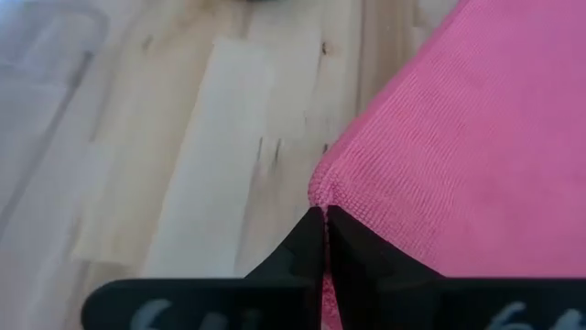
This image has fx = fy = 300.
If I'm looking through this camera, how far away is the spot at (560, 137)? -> 16.4 centimeters
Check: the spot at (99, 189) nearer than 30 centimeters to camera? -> yes
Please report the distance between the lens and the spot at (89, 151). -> 16.7 centimeters
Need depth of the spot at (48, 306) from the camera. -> 13.6 centimeters
